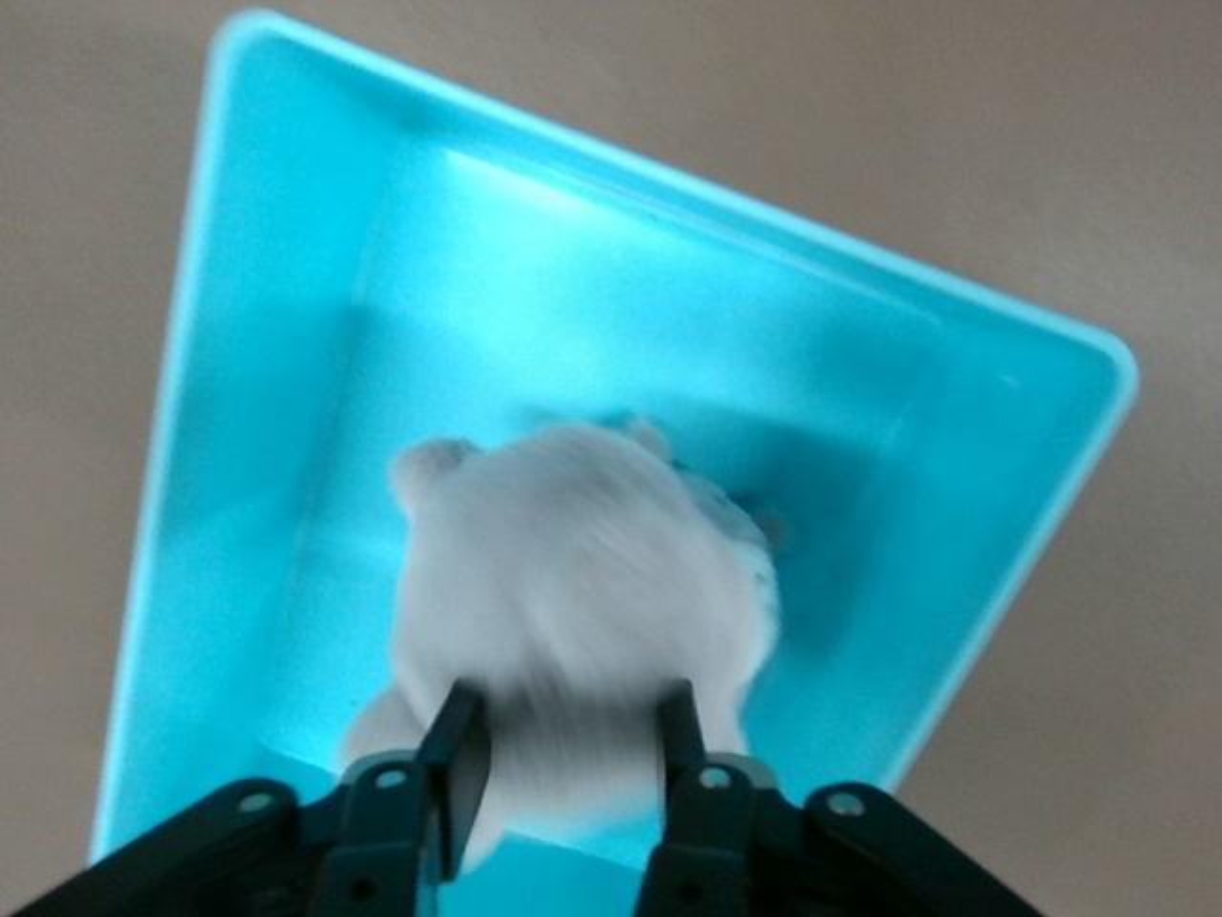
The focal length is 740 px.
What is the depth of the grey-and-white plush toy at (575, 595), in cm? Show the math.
Real span ≈ 8.8 cm
Edge pixels: (536, 822), (605, 430)
Span in pixels = √((605 − 536)² + (822 − 430)²) = 398 px
Distance = focal length × real span / span in pixels = 740 × 8.8 / 398 = 16.4 cm
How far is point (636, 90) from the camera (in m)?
0.265
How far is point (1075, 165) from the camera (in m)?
0.266
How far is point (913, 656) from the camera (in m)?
0.239
